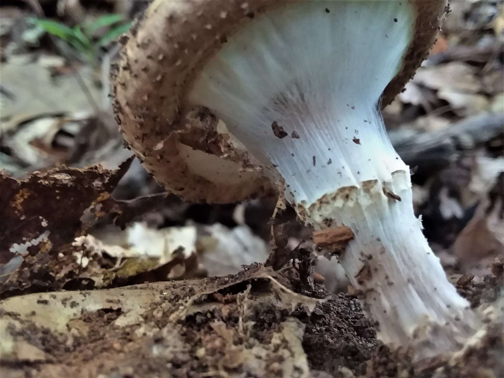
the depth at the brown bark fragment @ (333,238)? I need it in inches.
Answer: 4.5 in from the camera.
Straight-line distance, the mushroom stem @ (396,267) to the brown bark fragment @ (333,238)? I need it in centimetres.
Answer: About 1.2 cm, straight-line.
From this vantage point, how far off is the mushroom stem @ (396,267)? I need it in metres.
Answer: Looks like 0.113 m.
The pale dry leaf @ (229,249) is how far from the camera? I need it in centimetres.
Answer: Estimated at 20.0 cm.
